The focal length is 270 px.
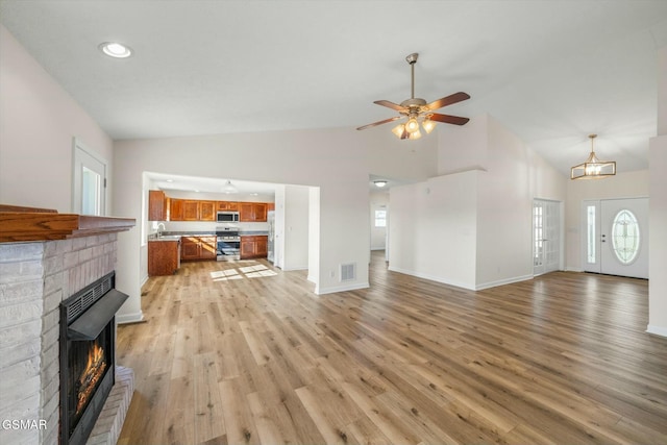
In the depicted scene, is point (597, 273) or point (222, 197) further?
point (222, 197)

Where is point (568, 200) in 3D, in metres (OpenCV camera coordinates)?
(6.63, -0.62, 7.51)

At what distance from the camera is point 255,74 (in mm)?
2430

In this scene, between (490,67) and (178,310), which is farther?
(178,310)

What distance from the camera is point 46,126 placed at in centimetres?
196

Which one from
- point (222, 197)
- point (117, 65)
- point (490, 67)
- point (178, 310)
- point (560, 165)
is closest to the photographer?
point (117, 65)

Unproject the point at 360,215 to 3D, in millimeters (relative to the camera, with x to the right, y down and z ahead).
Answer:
(527, -145, 5277)

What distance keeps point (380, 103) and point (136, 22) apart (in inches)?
77.9

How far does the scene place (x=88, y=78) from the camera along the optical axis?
6.72 feet

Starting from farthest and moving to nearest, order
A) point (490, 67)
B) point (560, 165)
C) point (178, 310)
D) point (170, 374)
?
1. point (560, 165)
2. point (178, 310)
3. point (490, 67)
4. point (170, 374)

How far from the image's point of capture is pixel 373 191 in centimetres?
1134

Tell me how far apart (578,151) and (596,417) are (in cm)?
648

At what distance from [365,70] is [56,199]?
3.00m

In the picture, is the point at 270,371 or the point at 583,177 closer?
the point at 270,371

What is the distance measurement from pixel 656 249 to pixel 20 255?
563 centimetres

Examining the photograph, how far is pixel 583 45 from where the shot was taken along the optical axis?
10.1 ft

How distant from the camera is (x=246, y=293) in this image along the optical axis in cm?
486

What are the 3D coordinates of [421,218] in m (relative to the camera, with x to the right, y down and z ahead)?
(2.11, -0.10, 6.36)

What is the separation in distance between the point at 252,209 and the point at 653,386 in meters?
9.23

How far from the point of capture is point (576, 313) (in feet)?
12.8

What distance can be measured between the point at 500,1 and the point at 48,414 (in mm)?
3676

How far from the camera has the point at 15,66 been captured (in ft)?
5.19

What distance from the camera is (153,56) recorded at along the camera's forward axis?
74.1 inches
